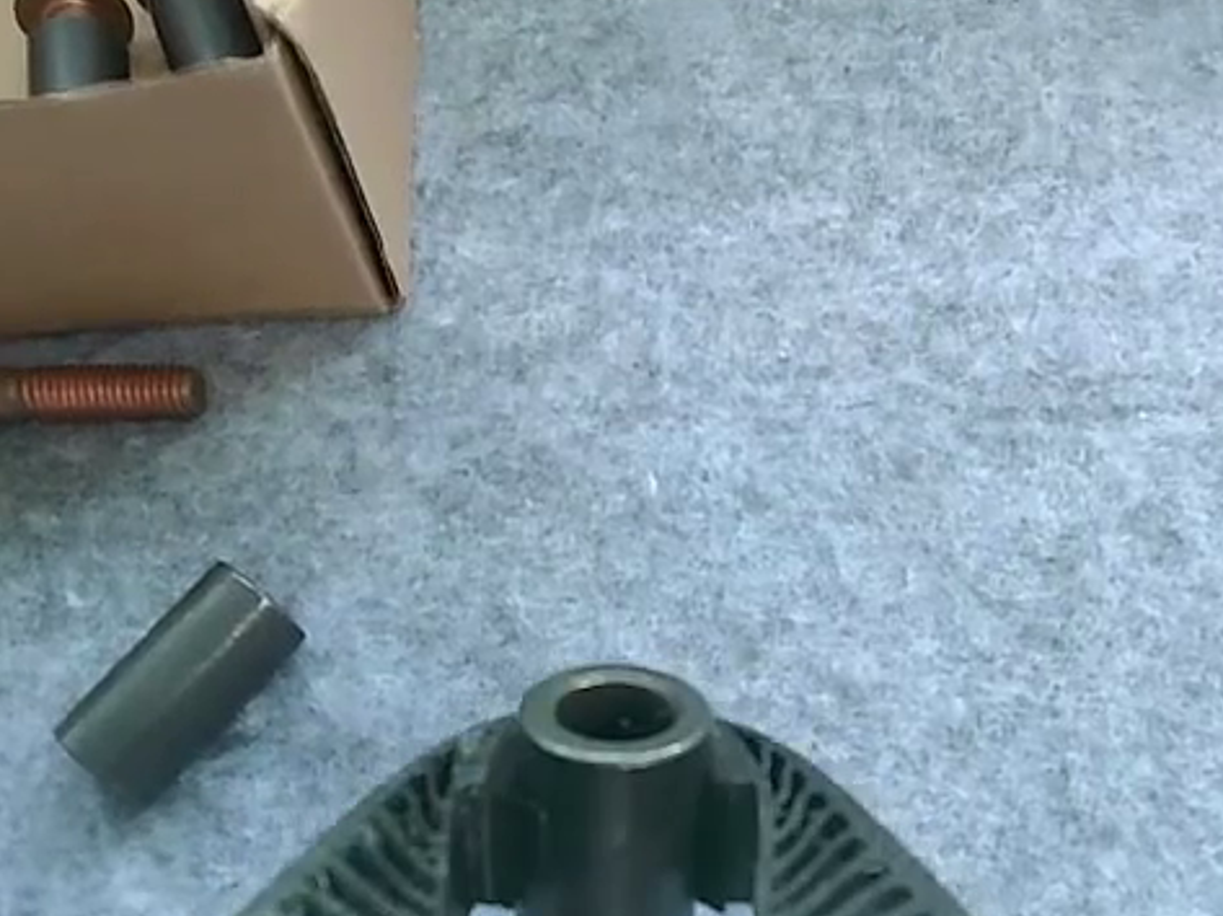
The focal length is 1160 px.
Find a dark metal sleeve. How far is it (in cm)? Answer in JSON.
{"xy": [164, 705], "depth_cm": 17.5}
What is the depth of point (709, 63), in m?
0.23
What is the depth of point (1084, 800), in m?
0.18
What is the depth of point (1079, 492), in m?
0.20
